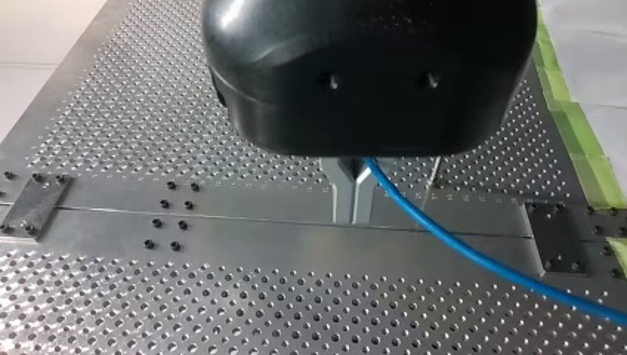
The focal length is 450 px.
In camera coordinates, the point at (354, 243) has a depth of 52.5 cm.
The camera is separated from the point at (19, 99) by 170.5 cm.
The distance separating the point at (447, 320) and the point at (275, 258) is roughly 19.6 cm.
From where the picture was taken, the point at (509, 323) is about 46.5 cm away.
